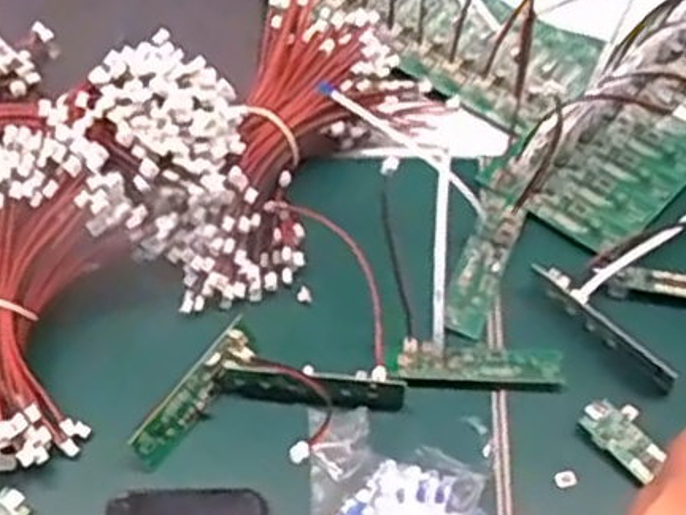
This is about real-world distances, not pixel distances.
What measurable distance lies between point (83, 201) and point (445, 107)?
216 mm

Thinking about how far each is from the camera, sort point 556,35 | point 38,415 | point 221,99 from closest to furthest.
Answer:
point 38,415
point 221,99
point 556,35

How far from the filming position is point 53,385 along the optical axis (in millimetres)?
481

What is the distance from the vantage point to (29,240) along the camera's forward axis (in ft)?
1.55

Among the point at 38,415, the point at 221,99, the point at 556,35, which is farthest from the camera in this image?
the point at 556,35

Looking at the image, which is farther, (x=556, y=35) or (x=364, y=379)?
(x=556, y=35)

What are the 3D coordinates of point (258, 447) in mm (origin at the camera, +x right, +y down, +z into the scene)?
(-40, 89, 474)

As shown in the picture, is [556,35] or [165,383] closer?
[165,383]

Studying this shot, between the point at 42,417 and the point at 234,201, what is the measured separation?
0.463 ft

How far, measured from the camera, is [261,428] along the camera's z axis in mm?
481

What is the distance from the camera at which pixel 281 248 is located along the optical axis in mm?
523

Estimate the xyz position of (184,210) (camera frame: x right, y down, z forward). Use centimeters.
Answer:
(-7.8, -2.3, 50.8)

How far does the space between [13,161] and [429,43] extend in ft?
0.82

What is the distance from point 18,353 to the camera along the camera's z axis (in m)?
0.46

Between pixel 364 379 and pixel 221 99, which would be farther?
pixel 221 99

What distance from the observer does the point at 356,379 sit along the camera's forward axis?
0.47m

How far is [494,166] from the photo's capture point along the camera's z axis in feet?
1.83

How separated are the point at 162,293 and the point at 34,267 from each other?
0.07 m

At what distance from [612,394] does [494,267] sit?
0.08 m

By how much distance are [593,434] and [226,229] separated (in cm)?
19.7

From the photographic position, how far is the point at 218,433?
0.48 m

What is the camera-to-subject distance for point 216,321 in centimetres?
50.3

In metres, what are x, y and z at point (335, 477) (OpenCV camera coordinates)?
(-0.003, 0.096, 0.444)
